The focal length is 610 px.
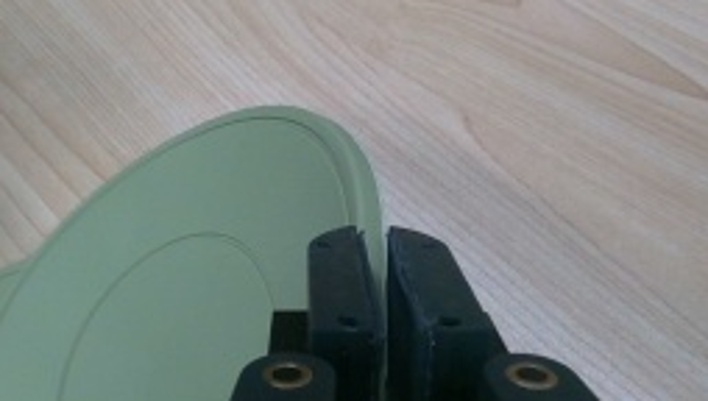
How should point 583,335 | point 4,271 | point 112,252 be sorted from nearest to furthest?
1. point 583,335
2. point 112,252
3. point 4,271

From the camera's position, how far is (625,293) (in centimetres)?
17.4

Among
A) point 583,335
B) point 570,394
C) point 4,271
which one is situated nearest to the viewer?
point 570,394

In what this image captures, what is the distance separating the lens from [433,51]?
0.225m

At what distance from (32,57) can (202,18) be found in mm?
82

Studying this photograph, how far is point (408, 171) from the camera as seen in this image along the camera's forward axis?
0.204 m

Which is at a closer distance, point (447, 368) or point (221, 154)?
point (447, 368)

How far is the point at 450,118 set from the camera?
21.1cm

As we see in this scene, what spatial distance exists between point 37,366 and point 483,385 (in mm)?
159

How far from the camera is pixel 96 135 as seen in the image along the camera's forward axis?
237 mm

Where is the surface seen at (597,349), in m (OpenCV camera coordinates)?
(0.067, 0.041, 0.168)

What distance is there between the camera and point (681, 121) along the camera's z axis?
0.195m

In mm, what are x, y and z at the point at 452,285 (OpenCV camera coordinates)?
(15, 13, 91)

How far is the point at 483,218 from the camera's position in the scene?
0.192 m

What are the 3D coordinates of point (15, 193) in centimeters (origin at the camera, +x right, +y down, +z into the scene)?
(-13.4, -0.3, 23.2)

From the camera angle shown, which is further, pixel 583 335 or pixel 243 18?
pixel 243 18

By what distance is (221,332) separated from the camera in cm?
17.0

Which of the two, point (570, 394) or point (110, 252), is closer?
point (570, 394)

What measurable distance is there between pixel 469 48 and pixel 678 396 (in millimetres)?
130

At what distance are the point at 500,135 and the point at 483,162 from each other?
12mm

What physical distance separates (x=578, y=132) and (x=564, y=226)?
3.4cm

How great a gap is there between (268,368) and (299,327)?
0.063 ft

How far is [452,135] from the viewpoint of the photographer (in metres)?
0.208
